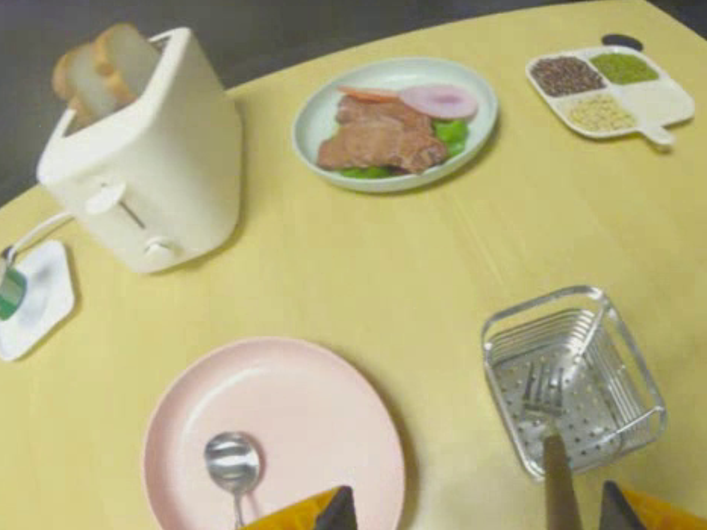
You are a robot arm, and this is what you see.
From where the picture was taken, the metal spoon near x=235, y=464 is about 32.8 cm away.
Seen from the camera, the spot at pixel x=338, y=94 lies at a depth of 53.0 cm.
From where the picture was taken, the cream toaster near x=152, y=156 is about 34.5 cm away.
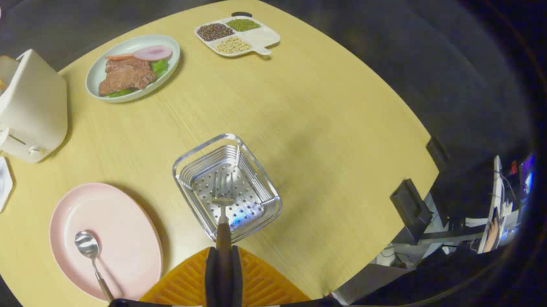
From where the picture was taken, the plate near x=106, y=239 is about 20.6 cm away.
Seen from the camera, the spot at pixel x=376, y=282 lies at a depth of 40.4 cm.
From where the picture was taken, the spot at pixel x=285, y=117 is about 34.8 cm away.
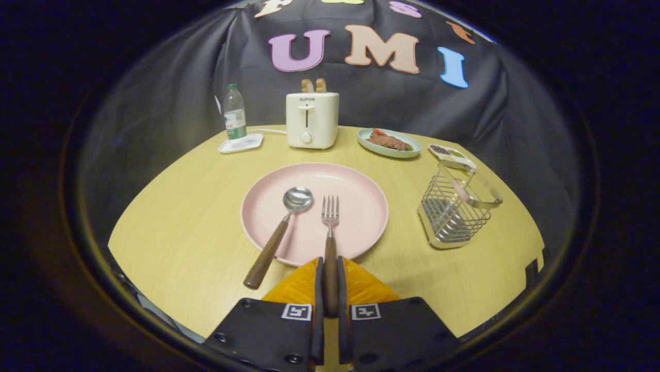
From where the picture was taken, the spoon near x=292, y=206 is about 23.3 cm away.
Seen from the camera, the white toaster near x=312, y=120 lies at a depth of 35.8 cm.
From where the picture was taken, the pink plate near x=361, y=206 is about 24.7 cm away.
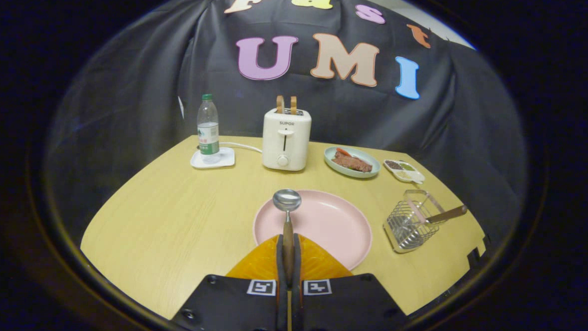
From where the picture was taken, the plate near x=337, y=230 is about 26.4 cm away.
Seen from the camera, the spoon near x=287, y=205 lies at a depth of 22.5 cm.
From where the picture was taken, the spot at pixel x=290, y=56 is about 59.8 cm away.
